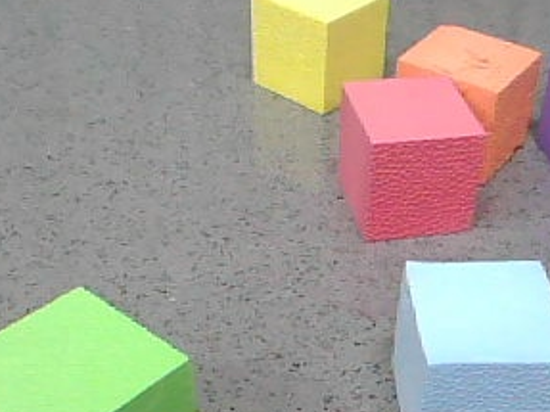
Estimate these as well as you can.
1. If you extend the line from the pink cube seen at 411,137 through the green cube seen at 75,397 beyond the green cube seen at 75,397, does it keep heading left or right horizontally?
left
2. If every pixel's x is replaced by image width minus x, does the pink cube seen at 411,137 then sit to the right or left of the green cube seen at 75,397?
left
